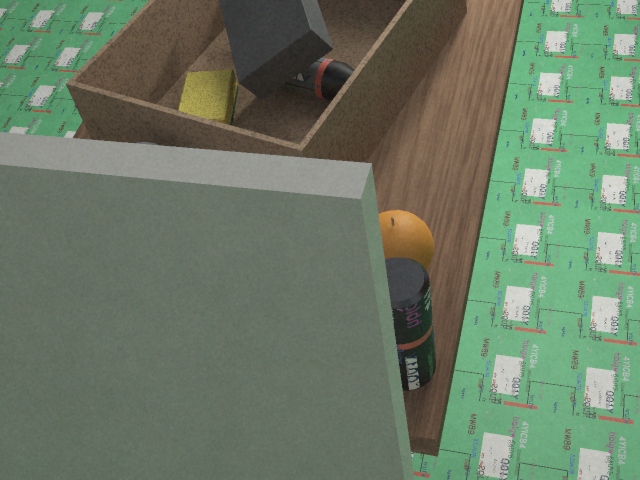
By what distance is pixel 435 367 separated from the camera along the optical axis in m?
0.804

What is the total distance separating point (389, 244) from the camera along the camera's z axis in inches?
32.74

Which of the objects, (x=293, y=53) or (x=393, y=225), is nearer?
(x=393, y=225)

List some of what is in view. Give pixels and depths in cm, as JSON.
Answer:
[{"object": "sponge", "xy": [210, 95], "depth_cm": 105.7}]

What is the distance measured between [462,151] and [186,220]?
2.096 feet

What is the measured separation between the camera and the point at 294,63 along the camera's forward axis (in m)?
1.006

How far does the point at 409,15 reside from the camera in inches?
38.69

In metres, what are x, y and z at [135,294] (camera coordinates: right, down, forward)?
(-0.094, 0.028, 0.453)

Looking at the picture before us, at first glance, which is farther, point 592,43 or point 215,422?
point 592,43

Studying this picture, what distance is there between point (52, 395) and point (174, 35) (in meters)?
0.633

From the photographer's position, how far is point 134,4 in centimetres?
255.8

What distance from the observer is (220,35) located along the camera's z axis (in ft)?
3.888

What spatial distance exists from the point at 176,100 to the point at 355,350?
2.410 feet

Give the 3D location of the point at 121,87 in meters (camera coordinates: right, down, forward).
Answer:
(-0.233, -0.179, 1.043)

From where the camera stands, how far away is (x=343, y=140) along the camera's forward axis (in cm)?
92.5

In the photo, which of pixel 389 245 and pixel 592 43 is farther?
pixel 592 43

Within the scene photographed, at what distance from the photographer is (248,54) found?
101.8 cm

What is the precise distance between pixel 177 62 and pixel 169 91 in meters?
0.038
